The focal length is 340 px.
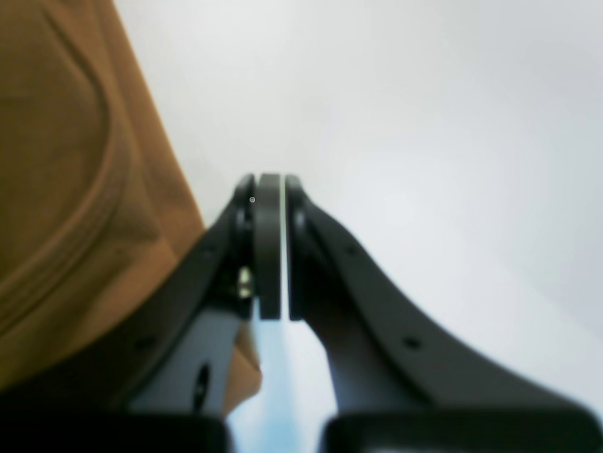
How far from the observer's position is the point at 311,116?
0.145 meters

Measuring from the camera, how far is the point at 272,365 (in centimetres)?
16.0

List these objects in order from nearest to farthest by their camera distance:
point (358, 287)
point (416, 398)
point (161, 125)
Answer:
1. point (416, 398)
2. point (358, 287)
3. point (161, 125)

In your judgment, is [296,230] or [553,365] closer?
[296,230]

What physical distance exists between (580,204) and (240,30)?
19.6 centimetres

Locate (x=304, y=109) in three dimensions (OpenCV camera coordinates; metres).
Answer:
(0.001, -0.049, 0.144)

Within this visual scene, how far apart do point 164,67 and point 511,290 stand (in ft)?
0.656

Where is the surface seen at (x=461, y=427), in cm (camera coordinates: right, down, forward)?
(1.7, 2.2, 3.8)

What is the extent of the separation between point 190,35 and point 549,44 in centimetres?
16.7

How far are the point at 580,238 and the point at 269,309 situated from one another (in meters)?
0.194

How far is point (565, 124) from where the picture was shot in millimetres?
182

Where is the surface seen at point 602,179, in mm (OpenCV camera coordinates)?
(163, -25, 196)

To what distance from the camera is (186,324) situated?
2.43 inches

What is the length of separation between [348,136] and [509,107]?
0.084 metres

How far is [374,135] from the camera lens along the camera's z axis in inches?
6.08

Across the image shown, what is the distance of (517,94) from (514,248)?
0.076m

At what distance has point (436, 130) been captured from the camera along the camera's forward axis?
16.2cm

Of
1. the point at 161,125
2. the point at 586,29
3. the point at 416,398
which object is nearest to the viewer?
the point at 416,398

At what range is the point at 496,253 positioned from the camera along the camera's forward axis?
184 millimetres

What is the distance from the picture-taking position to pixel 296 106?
14.3 cm

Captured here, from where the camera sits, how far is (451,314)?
18.3 cm

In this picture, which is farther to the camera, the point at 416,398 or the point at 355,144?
the point at 355,144
